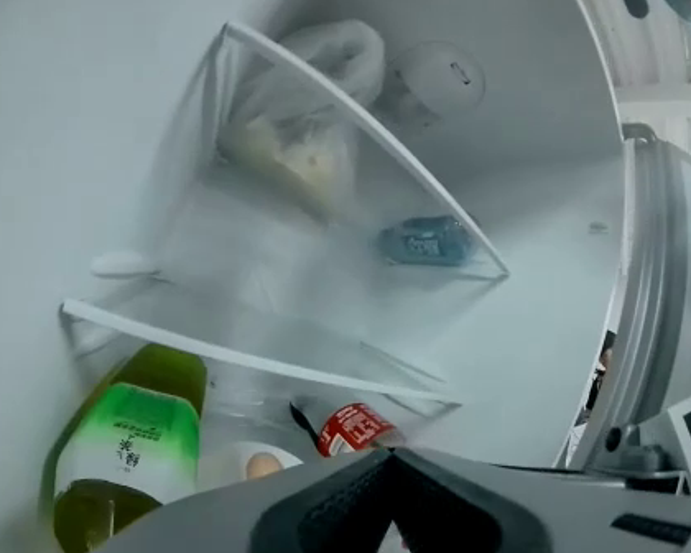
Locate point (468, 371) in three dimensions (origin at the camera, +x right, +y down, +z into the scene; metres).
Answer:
(0.168, 0.128, 0.297)

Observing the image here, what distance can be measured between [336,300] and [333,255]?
0.279ft

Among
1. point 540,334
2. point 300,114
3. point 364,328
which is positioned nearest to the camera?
point 540,334

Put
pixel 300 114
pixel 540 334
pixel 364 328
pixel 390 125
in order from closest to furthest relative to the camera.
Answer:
1. pixel 540 334
2. pixel 300 114
3. pixel 390 125
4. pixel 364 328

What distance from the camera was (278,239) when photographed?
1.406 ft

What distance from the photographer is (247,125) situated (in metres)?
0.296

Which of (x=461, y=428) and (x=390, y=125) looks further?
(x=390, y=125)

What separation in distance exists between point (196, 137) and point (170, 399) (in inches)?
9.78

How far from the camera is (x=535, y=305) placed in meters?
0.256

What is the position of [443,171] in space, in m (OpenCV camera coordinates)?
(0.184, -0.213, 0.462)

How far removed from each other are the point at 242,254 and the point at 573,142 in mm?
524

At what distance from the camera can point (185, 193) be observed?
12.57 inches

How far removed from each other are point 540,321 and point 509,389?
0.094m

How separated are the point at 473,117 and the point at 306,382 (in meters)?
0.537

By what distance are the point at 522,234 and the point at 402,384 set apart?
1.000ft

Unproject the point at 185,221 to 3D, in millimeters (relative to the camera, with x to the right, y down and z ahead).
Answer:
(-240, -88, 358)

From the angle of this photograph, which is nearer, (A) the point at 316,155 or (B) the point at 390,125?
(A) the point at 316,155

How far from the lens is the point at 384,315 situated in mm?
491

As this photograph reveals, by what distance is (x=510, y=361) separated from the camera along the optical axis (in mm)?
254

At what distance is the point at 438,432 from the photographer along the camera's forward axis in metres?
0.290

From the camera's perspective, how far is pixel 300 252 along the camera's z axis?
447 millimetres

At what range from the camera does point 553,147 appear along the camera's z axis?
0.923 ft

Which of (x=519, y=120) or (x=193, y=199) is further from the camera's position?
(x=193, y=199)
